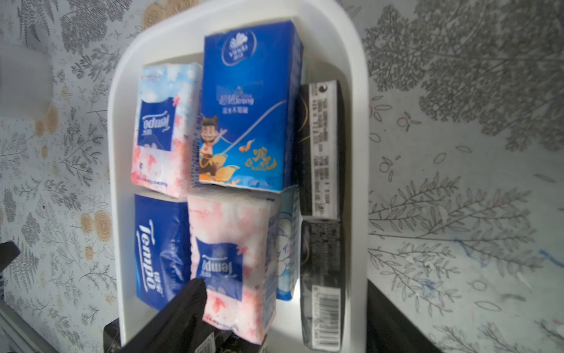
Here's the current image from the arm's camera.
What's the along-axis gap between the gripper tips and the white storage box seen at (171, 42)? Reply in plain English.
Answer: In the pointing direction, the distance still to close between the jaws and the white storage box seen at (171, 42) is 7.8 centimeters.
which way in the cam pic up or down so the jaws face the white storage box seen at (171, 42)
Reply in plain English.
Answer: For the fingers to point right at the white storage box seen at (171, 42), the wrist-cam view says move up.
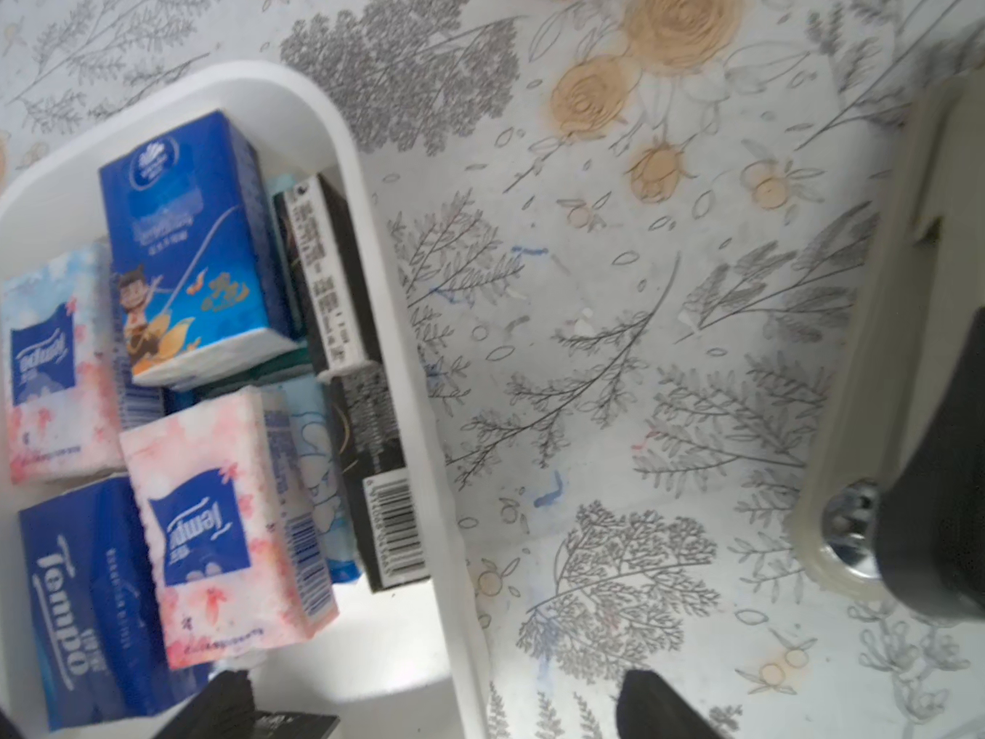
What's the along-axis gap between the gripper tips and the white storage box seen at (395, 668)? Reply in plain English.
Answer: In the pointing direction, the distance still to close between the jaws and the white storage box is 7.0 centimeters.
